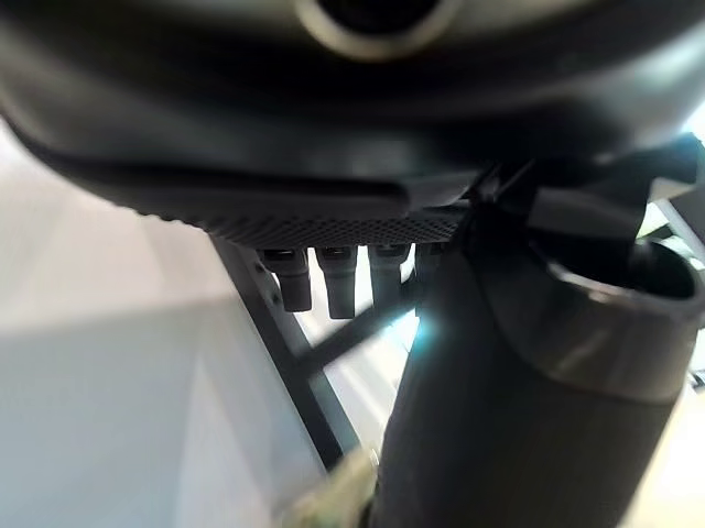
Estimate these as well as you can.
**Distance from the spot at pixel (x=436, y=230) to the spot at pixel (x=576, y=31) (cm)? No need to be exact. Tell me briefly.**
Just about 5cm.

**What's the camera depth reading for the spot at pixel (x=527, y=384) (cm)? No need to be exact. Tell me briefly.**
6cm.

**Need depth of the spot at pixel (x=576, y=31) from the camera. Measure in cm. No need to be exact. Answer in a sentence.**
I'd say 4cm.

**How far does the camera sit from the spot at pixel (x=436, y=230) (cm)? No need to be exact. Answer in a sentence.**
Its depth is about 8cm.

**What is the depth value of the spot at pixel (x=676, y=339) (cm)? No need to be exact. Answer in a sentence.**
It's about 5cm away.

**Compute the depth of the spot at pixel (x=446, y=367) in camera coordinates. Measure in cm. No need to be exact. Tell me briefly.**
About 6cm.

